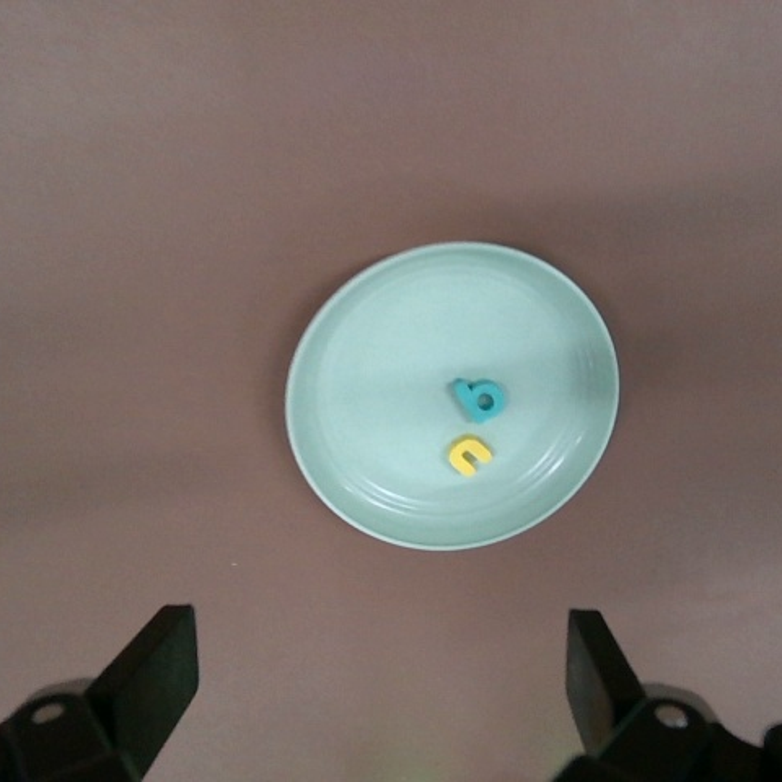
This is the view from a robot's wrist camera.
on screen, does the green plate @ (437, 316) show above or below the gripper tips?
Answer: above
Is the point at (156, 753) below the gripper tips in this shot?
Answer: yes
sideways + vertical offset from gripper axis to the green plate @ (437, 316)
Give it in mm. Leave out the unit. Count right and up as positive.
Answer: 18, 80
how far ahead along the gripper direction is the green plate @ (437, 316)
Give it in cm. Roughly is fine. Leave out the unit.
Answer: 22
